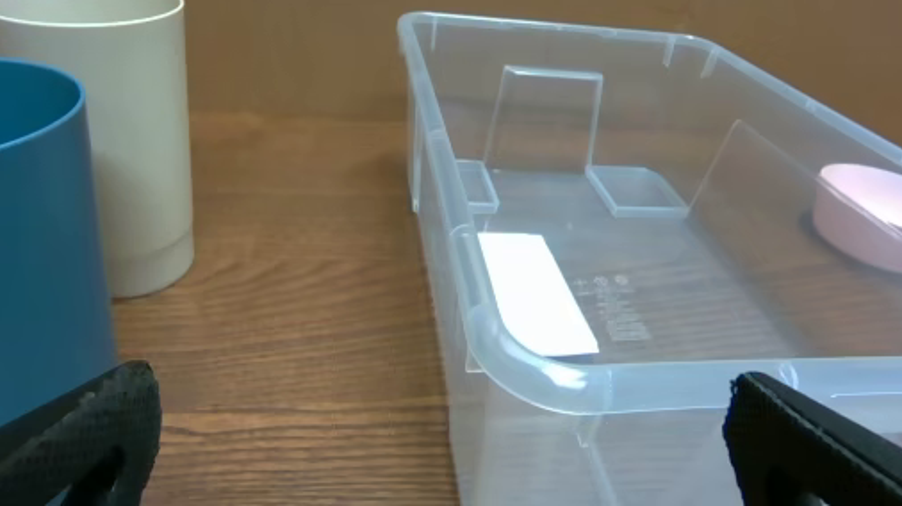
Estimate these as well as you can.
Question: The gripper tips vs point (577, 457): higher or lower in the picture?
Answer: higher

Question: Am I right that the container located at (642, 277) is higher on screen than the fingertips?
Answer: yes

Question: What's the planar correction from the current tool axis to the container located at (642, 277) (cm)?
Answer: right by 13.6 centimeters / down by 16.2 centimeters

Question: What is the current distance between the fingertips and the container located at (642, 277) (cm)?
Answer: 33.9 centimeters

